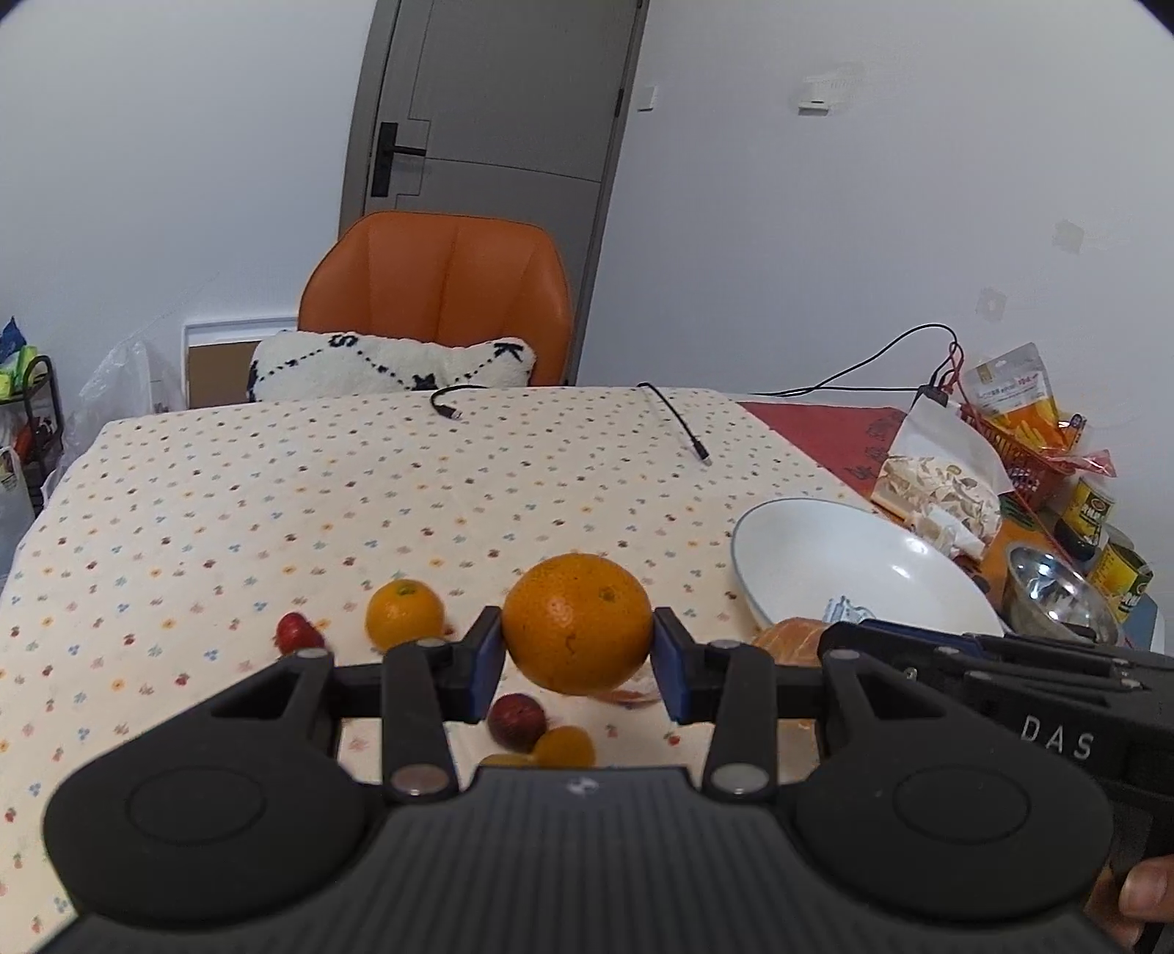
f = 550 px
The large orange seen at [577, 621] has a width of 38 mm.
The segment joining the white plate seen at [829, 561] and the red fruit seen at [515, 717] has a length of 265 mm.
